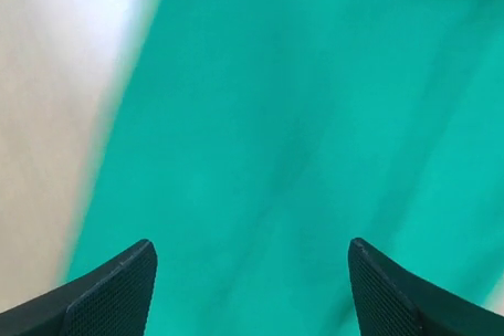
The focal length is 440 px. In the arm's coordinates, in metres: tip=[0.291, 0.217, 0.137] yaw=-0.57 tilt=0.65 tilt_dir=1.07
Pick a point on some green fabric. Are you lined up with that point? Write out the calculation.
Green fabric: pixel (390, 84)
Going straight down, the gripper lands at: (267, 179)
Offset right in the picture ≈ 0.071 m
Offset up in the picture ≈ 0.056 m
Picture right, in the arm's axes = (cos(yaw), sin(yaw)) = (cos(-0.57), sin(-0.57)) = (0.842, -0.540)
Picture up, in the arm's axes = (-sin(yaw), cos(yaw)) = (0.540, 0.842)
Move = offset right × picture right + offset up × picture up = 0.071 × (0.842, -0.540) + 0.056 × (0.540, 0.842) = (0.090, 0.009) m
New position = tip + move = (0.291, 0.217) + (0.090, 0.009) = (0.381, 0.226) m
Length of the move = √(0.090² + 0.009²) = 0.090 m
Lined up (within 0.02 m)? 0.090 ≥ 0.02, so no
